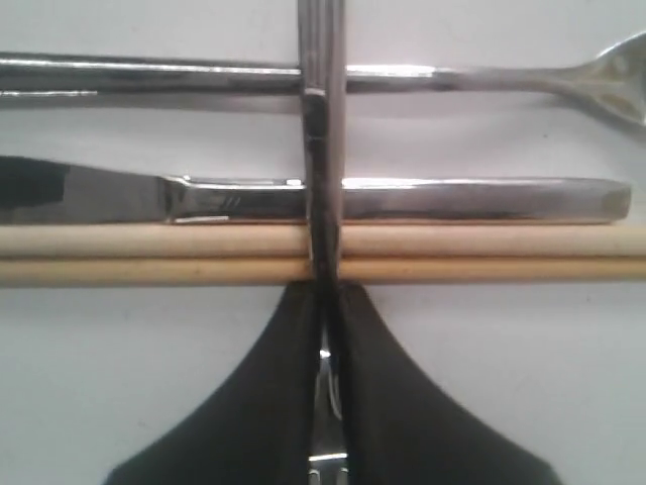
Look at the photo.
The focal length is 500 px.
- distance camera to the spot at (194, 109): 13.0 centimeters
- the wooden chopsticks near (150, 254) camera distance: 12.5 centimeters
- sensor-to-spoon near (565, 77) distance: 13.9 centimeters
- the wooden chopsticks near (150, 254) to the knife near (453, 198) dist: 8.1 centimeters
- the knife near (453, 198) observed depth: 13.5 centimeters
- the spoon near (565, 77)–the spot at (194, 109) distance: 10.2 centimeters
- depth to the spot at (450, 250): 13.2 centimeters
